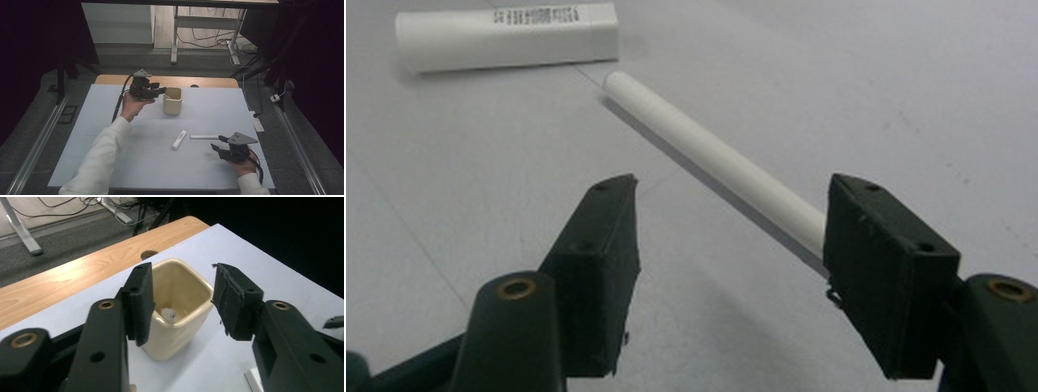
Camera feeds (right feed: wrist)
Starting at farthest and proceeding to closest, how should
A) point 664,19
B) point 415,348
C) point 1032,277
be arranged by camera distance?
1. point 664,19
2. point 1032,277
3. point 415,348

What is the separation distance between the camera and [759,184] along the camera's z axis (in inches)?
6.18

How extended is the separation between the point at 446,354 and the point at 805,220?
0.11 meters

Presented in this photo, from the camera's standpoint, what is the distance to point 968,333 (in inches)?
2.51

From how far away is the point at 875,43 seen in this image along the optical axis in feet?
0.75

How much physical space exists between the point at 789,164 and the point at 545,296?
128 millimetres

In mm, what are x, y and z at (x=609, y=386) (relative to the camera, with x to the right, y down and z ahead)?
(-22, 52, 123)

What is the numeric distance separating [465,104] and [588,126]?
0.05 m

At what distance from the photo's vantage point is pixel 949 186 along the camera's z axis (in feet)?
0.57

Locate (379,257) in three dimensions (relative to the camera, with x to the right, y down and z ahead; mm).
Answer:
(-98, 19, 141)

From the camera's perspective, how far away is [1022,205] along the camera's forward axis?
0.561 feet

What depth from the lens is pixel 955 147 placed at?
7.40 inches

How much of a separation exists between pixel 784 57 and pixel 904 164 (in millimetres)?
78

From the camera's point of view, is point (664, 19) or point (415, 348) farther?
point (664, 19)

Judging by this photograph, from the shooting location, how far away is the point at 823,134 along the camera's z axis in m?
0.19

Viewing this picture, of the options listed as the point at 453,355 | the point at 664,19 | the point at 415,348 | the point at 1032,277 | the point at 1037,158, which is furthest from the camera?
the point at 664,19

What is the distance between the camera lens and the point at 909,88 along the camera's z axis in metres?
0.21

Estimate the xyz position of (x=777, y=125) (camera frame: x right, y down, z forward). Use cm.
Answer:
(3.6, -3.0, 18.9)

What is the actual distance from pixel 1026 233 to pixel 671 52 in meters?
0.16

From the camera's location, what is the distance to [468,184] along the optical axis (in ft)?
0.53

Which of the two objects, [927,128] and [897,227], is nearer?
[897,227]

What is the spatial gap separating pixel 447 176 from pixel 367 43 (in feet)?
0.32

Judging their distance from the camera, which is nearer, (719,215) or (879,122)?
(719,215)
